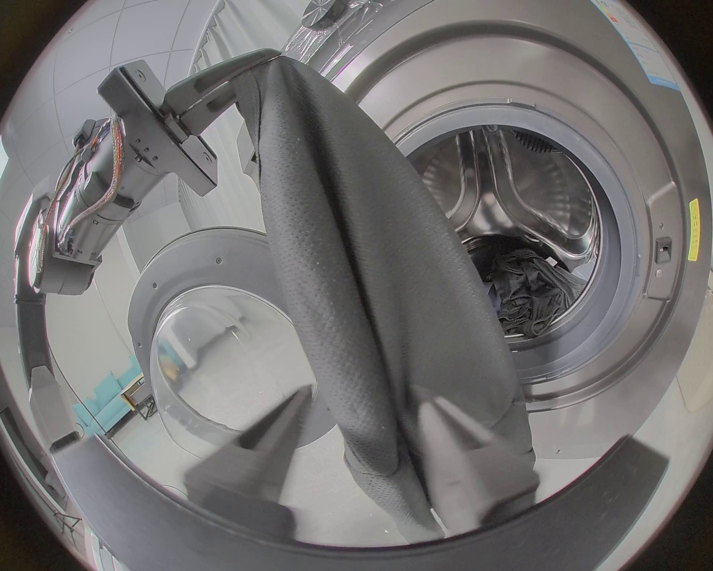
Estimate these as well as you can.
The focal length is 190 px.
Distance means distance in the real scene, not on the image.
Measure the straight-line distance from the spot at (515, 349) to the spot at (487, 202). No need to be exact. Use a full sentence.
distance from the spot at (515, 349) to the spot at (487, 202) is roughly 29cm
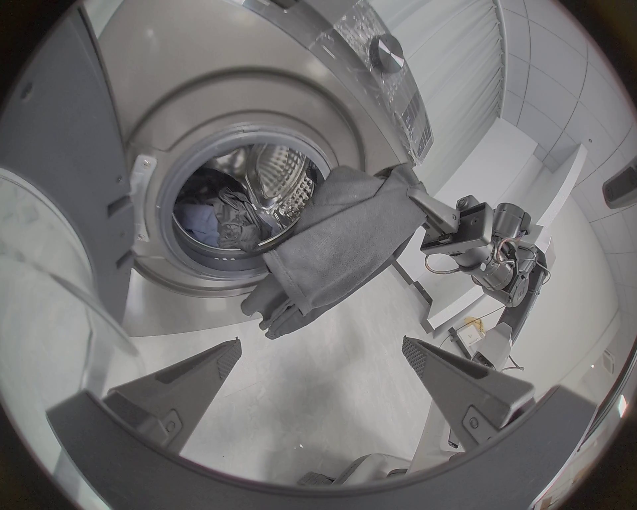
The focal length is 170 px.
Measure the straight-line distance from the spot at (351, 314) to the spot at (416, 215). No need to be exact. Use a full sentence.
distance from the spot at (351, 314) to the spot at (416, 215) is roughly 98cm
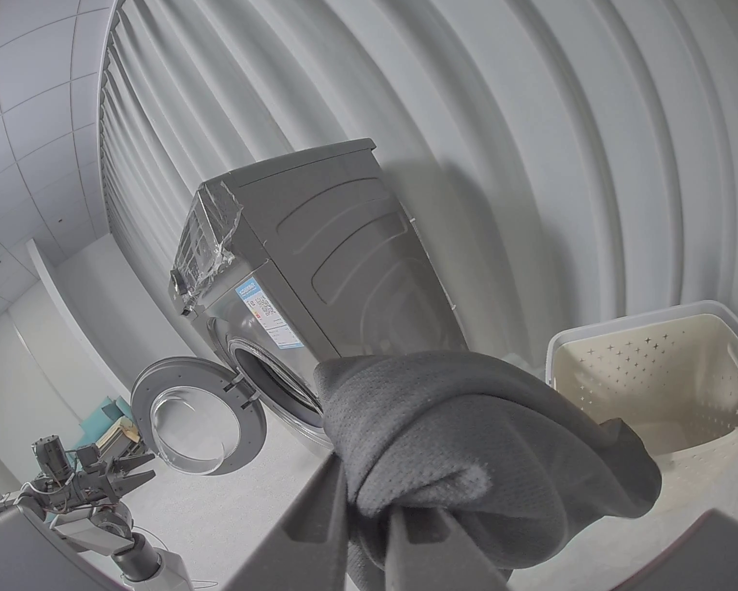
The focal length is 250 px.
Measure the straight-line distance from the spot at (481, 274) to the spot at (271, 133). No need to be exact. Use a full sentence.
distance from the spot at (481, 274) to the spot at (271, 133) is roughly 86cm
